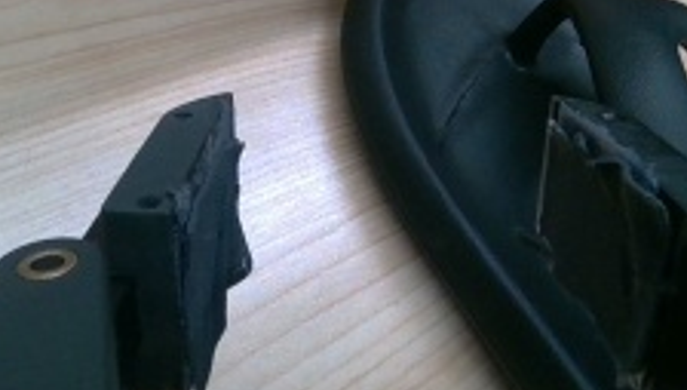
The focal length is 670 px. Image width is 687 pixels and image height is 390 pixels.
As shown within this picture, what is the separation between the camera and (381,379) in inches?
7.18

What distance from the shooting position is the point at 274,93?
0.204 meters

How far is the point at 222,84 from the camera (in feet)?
0.651

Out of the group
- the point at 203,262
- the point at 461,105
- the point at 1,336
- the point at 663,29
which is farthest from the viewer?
the point at 461,105

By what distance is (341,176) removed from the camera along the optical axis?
0.201 meters

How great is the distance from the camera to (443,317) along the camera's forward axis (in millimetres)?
196

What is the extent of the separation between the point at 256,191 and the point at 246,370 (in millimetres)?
48

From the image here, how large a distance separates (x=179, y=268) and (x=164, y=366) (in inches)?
0.49

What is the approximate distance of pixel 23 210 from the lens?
16.5cm

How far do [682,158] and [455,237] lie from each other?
98 mm

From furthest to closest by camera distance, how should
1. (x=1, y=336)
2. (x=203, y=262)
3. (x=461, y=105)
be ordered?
(x=461, y=105) → (x=203, y=262) → (x=1, y=336)

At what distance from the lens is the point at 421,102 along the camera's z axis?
0.199 metres

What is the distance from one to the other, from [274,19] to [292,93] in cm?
2.8

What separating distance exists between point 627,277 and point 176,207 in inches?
2.20

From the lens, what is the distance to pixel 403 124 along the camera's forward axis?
19.1cm

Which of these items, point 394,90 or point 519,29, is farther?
point 519,29

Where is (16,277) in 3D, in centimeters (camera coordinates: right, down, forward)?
(-3.4, 0.9, 6.9)

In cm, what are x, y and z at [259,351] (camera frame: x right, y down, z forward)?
(-2.2, 4.0, 17.3)

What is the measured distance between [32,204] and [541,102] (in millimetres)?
157

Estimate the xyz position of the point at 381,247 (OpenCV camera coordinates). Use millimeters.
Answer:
(11, 15, 197)

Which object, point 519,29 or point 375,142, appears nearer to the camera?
point 375,142

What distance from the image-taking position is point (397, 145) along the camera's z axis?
7.48 inches
